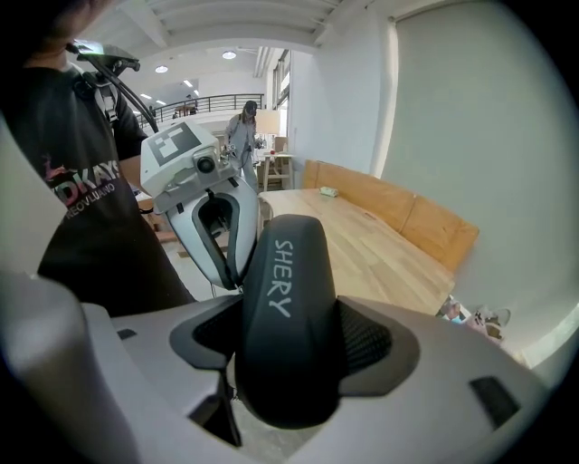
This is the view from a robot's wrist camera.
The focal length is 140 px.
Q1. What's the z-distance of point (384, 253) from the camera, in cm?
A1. 59.3 cm

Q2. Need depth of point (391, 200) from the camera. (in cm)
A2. 80.0 cm

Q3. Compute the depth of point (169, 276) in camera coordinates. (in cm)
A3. 19.2 cm

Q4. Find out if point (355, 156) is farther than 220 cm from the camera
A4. nope

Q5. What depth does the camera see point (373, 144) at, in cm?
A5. 87.7 cm

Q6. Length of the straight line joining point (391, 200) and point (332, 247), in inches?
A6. 23.6 in

